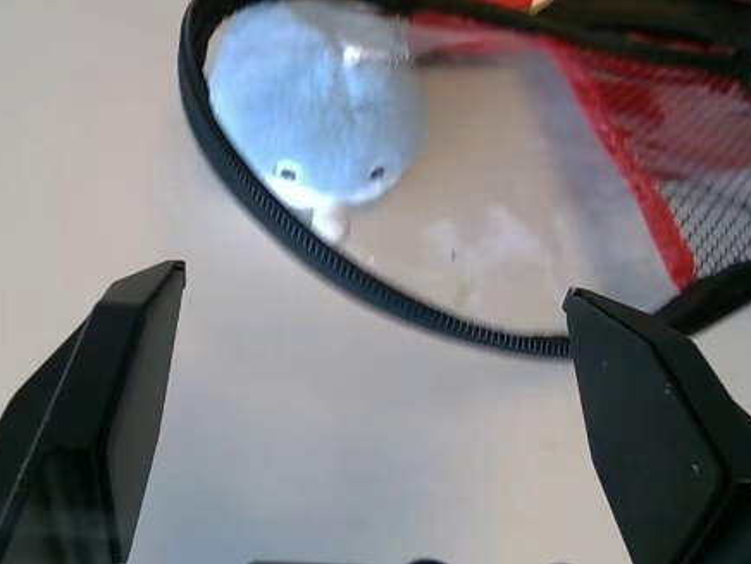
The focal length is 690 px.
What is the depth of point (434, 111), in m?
0.297
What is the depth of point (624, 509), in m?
0.100
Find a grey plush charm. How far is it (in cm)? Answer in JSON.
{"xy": [312, 81], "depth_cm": 22.8}
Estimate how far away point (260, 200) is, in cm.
23.6
